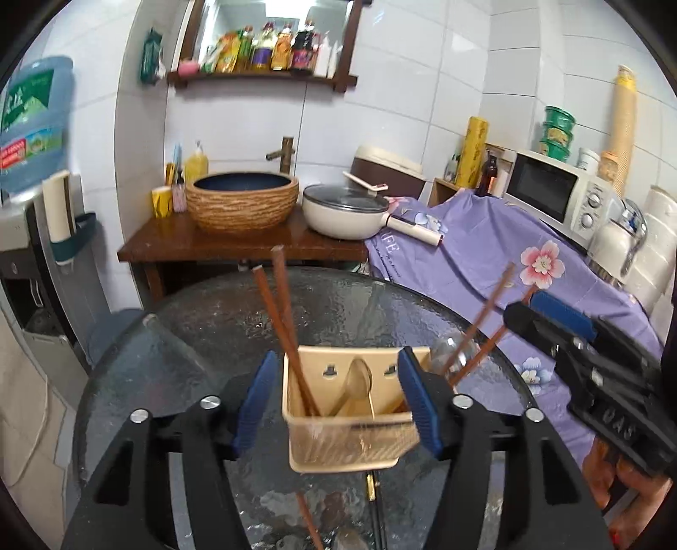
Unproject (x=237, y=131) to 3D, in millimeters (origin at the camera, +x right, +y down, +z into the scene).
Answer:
(-412, -626, 870)

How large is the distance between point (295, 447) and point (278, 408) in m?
0.133

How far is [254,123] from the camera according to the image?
871mm

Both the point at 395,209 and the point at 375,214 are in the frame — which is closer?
the point at 375,214

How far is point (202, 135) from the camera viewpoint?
32.84 inches

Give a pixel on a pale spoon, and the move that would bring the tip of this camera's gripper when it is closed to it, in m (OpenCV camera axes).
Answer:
(358,381), offset (0.019, 0.054, 0.095)

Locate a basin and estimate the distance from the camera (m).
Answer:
(243, 203), 0.649 m

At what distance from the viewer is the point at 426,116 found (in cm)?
99.5

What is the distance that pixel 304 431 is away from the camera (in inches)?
6.63

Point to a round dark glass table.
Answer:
(191, 339)

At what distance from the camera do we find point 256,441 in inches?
10.62

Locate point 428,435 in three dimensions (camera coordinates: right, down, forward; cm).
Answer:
(2.7, 4.6, 6.5)

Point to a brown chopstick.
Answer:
(309, 521)

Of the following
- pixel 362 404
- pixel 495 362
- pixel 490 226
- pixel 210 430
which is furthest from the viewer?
pixel 490 226

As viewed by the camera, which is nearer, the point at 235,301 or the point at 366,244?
the point at 235,301

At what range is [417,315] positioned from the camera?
1.783ft

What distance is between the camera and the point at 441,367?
20.7 centimetres

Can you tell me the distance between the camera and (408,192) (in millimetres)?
947

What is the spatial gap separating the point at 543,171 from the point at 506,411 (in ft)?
2.802

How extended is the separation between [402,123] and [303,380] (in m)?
1.177

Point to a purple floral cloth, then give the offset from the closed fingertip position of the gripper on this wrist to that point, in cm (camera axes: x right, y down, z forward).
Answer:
(508, 254), offset (58.1, -13.7, 61.5)

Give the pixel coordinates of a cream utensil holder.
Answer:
[347,423]

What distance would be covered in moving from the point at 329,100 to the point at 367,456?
3.787 feet
